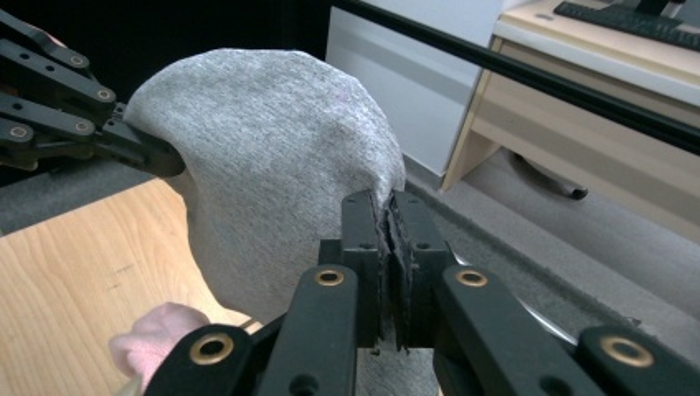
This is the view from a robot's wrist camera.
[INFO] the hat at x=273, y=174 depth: 0.137 m
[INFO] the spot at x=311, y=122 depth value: 0.128 m
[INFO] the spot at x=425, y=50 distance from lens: 1.343 m
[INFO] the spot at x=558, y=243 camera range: 1.413 m
